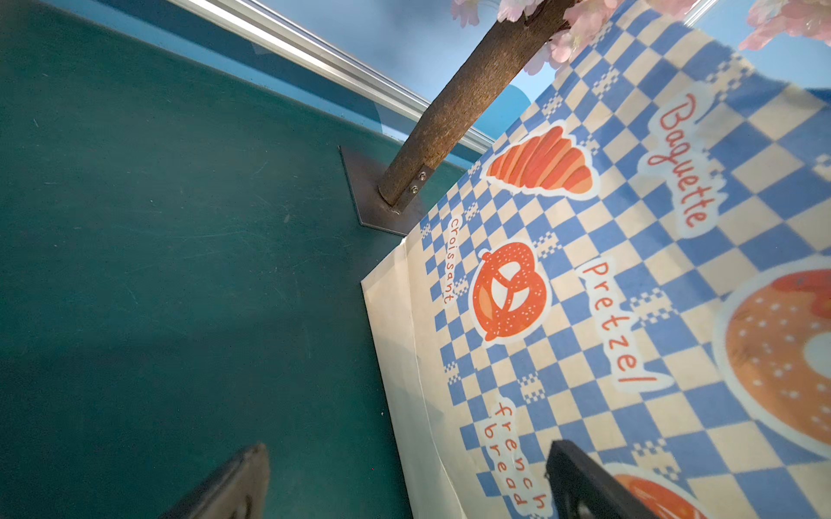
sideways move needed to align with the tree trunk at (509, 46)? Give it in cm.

9.9 cm to the right, approximately.

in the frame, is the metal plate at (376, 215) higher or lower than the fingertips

In the frame, the metal plate at (376, 215) appears higher than the fingertips.

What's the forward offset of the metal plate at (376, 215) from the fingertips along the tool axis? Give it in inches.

Around 12.1 in forward.

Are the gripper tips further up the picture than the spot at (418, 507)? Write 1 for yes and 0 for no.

1.

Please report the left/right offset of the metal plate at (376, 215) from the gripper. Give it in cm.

My estimate is 4.2 cm to the left.

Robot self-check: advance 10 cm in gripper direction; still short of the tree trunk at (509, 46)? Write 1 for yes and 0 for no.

1

